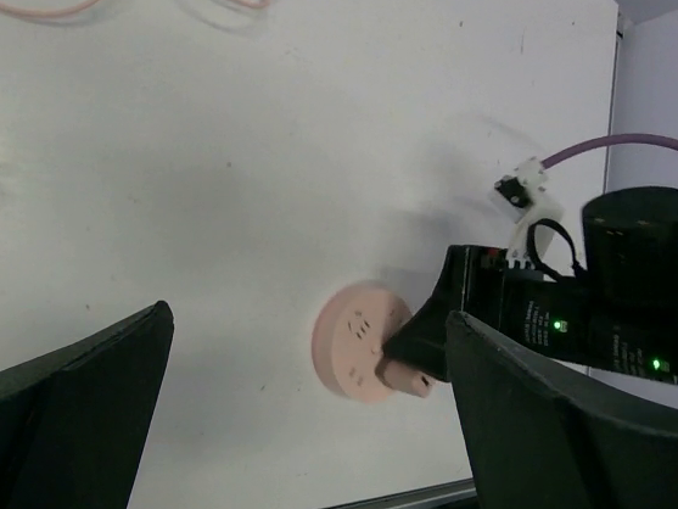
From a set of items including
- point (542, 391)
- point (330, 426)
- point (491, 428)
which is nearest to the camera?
point (542, 391)

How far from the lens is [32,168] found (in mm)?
285

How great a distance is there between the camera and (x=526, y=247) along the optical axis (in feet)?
1.208

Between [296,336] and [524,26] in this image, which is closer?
[296,336]

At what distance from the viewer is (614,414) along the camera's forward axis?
72 mm

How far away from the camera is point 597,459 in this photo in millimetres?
67

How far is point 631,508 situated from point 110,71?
13.74 inches

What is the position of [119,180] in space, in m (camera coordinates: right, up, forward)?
(-0.147, 0.049, 0.316)

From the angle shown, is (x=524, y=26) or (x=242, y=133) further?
(x=524, y=26)

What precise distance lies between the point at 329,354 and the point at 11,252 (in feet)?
0.782

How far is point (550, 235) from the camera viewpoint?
378mm

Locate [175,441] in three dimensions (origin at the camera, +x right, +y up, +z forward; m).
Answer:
(-0.119, -0.137, 0.342)

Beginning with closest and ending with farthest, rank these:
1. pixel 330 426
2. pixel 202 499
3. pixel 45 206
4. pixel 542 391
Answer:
pixel 542 391 < pixel 45 206 < pixel 202 499 < pixel 330 426

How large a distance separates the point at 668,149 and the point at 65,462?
2.884 feet

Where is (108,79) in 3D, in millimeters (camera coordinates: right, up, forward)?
(-152, 115, 311)

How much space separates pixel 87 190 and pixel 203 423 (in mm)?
187

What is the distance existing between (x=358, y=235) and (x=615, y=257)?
0.218 meters

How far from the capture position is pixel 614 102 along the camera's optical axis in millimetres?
759

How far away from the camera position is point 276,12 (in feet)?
1.263

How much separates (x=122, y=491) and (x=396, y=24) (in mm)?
462

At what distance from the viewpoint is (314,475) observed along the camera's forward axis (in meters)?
0.418

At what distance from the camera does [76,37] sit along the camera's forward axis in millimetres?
298

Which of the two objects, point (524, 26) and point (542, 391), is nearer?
point (542, 391)
